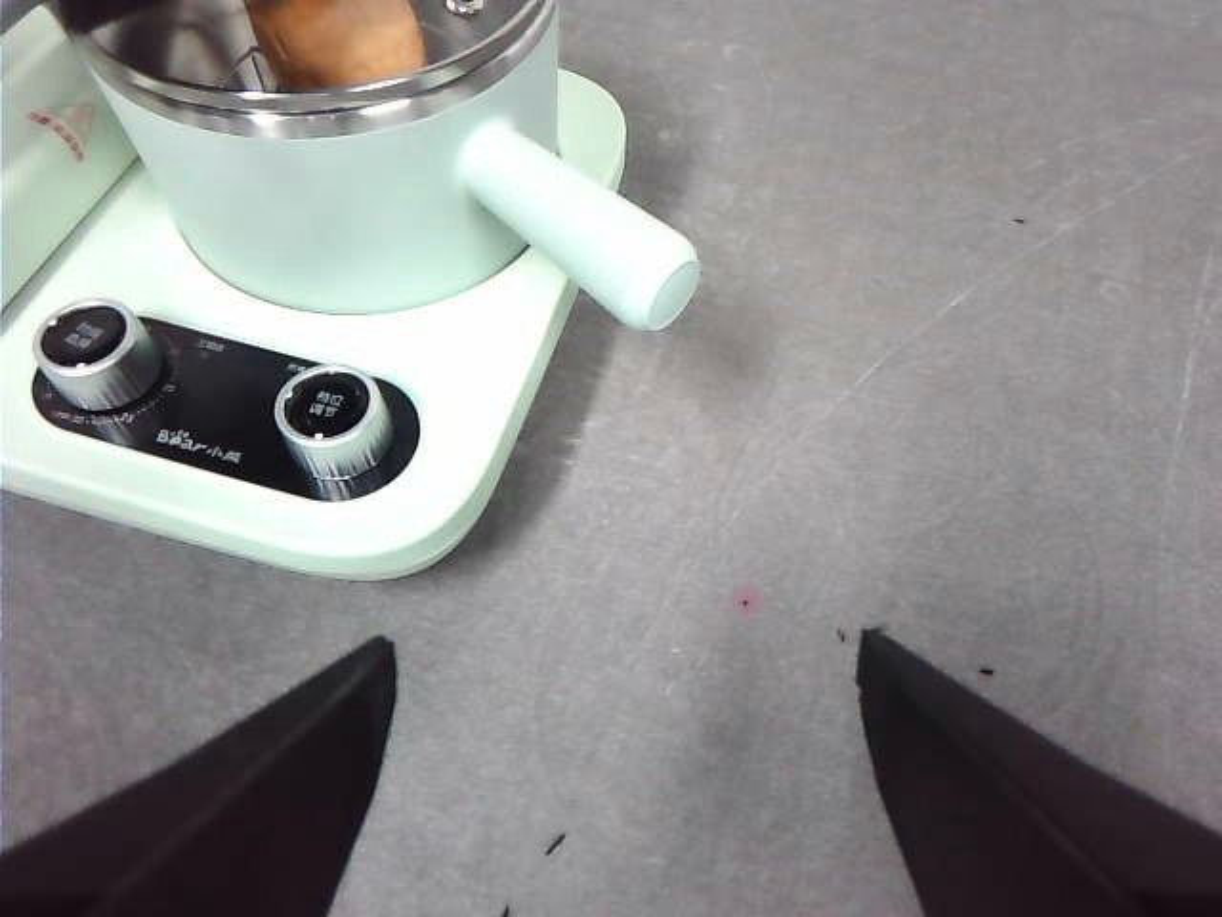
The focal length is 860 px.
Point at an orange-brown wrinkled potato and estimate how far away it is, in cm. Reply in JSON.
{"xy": [338, 35], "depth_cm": 29.0}
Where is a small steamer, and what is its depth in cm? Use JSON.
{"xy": [342, 213], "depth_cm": 27.8}
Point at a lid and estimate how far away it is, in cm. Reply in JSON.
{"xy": [382, 86], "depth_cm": 24.8}
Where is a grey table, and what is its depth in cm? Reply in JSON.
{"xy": [955, 383], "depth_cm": 38.5}
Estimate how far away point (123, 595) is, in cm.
31.6
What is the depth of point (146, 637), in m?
0.309
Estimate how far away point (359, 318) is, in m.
0.318
